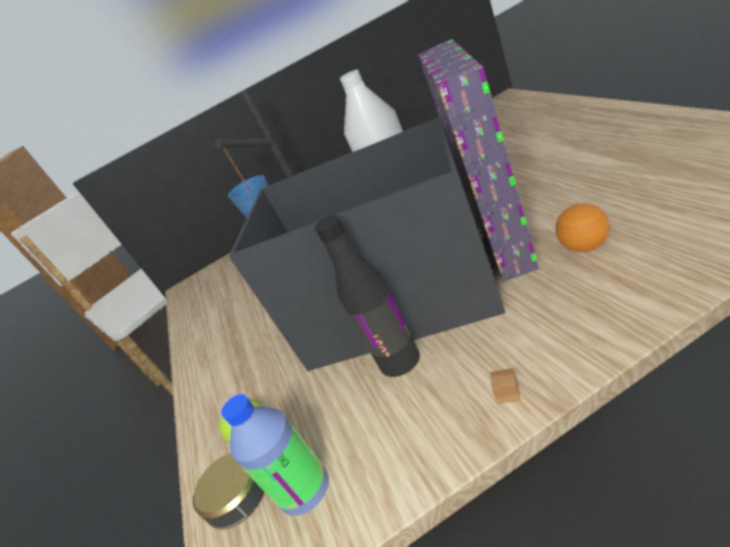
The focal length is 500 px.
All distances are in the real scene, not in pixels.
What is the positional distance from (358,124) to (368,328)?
0.334 metres

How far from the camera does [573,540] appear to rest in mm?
1068

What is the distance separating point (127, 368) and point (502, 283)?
2262 mm

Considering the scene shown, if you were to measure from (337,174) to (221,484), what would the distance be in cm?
46.0

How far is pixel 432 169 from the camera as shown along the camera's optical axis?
0.764 m

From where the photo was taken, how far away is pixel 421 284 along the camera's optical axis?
0.649 metres

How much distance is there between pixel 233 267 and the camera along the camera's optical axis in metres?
1.153

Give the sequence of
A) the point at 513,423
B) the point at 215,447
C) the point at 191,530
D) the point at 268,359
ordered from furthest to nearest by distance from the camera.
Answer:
the point at 268,359 → the point at 215,447 → the point at 191,530 → the point at 513,423

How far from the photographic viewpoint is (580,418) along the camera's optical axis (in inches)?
21.04

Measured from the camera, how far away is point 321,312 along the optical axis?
680 mm

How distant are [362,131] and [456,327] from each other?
13.00 inches

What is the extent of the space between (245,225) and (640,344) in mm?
513

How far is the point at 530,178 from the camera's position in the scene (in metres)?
0.924

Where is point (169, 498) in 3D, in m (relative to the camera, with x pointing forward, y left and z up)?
(1.650, 0.646, -0.744)

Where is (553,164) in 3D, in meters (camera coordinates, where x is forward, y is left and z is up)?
(0.930, -0.351, 0.203)

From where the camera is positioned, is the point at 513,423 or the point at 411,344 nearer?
the point at 513,423

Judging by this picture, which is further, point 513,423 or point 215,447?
point 215,447

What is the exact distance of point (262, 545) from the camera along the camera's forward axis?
0.543 metres

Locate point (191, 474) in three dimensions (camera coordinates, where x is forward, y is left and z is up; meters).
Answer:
(0.674, 0.235, -0.271)

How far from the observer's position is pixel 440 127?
689 millimetres

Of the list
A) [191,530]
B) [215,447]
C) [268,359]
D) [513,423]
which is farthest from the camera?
[268,359]

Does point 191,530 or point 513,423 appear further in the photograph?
point 191,530

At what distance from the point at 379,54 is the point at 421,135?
0.546 meters
